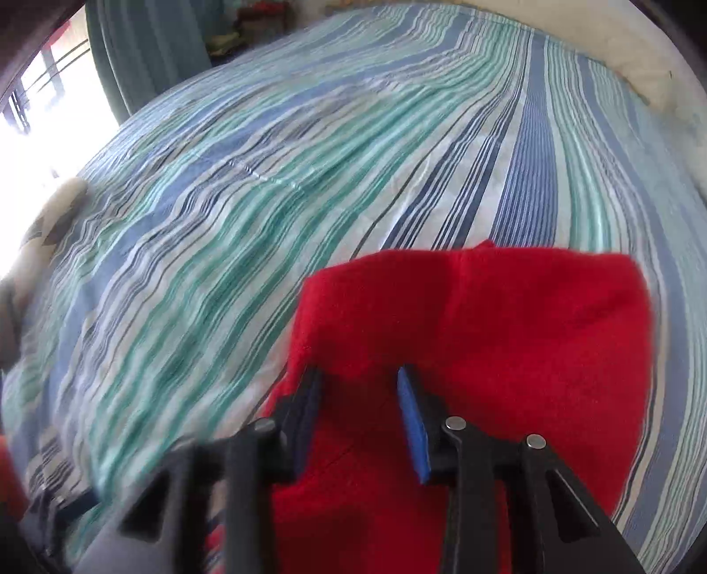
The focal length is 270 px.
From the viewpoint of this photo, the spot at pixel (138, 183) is ten inches away.
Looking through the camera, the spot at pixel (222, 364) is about six inches away.
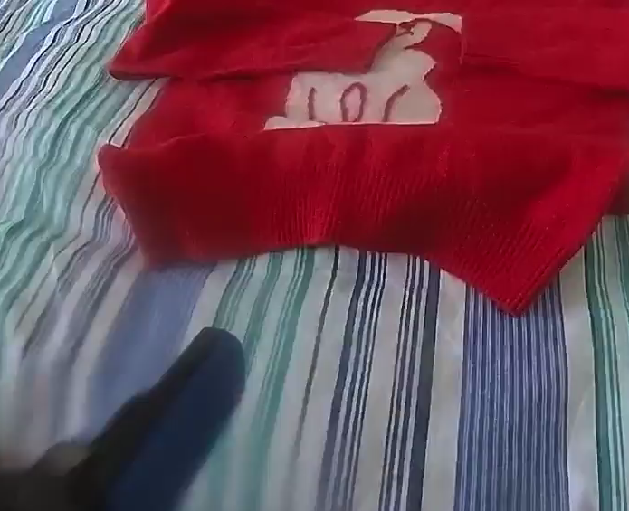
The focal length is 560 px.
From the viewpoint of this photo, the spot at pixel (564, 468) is nine inches away.
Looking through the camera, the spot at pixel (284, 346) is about twelve inches away.
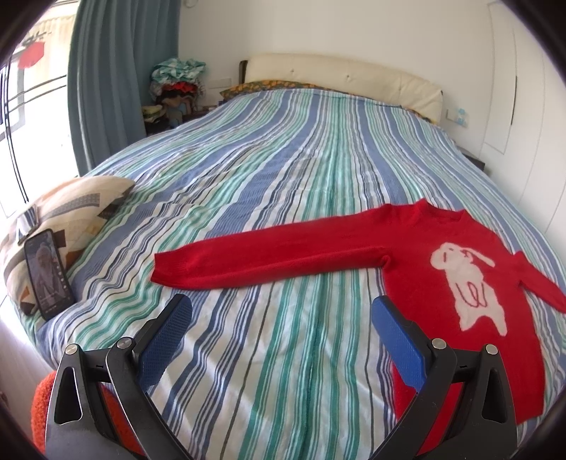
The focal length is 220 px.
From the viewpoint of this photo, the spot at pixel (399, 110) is forty-eight inches away.
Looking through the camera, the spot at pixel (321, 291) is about ten inches away.
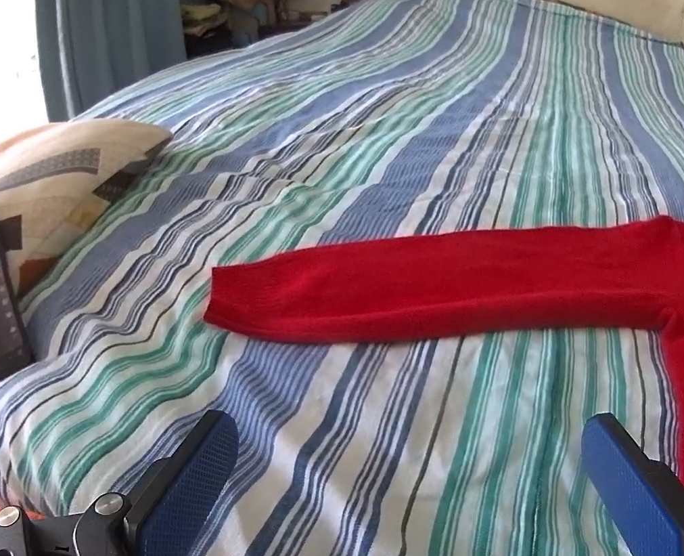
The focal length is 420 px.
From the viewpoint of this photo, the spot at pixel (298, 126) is twenty-one inches away.
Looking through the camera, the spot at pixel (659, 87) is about thirty-five inches away.
